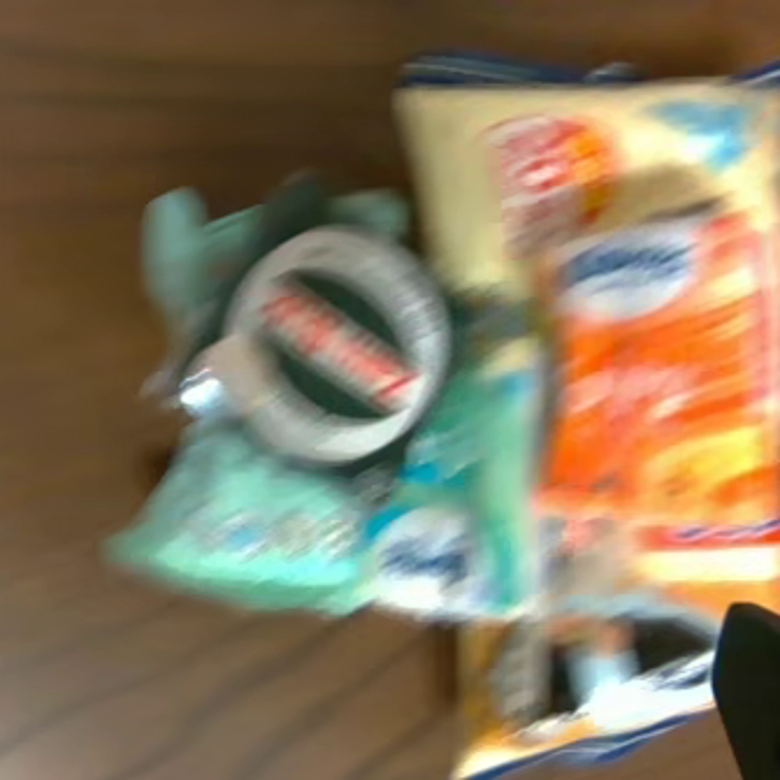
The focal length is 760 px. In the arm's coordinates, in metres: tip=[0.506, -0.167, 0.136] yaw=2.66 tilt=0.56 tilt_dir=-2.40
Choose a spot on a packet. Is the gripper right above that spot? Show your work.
Packet: at (607, 189)
Where the gripper would land: (221, 581)
Offset right in the picture: about 0.107 m
Offset up in the picture: about 0.112 m
Picture right, in the arm's axes = (cos(yaw), sin(yaw)) = (cos(2.66), sin(2.66)) = (-0.886, 0.463)
Picture up, in the arm's axes = (-sin(yaw), cos(yaw)) = (-0.463, -0.886)
Move = offset right * picture right + offset up * picture up = 0.107 * (-0.886, 0.463) + 0.112 * (-0.463, -0.886) = (-0.147, -0.050) m
New position = tip + move = (0.506, -0.167) + (-0.147, -0.050) = (0.359, -0.217) m
Distance to move = sqrt((-0.147)^2 + (-0.050)^2) = 0.155 m
Lined up (within 0.02 m)? 0.155 >= 0.02, so no
